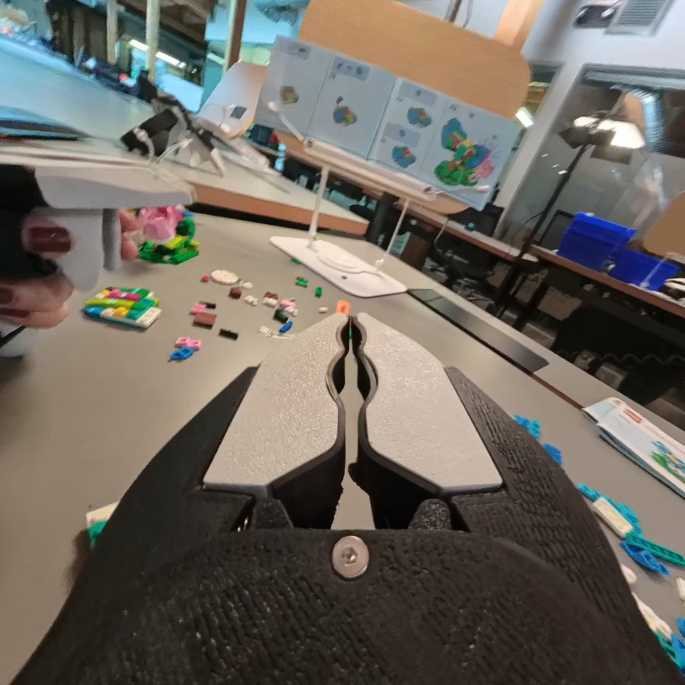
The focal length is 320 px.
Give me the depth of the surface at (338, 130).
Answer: 47.2cm
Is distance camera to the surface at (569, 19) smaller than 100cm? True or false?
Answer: false
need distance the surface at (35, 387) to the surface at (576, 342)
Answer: 180.0cm
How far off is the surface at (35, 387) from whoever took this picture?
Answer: 18.4cm
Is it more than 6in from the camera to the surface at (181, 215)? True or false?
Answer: true
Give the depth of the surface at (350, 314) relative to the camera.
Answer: 41.1cm
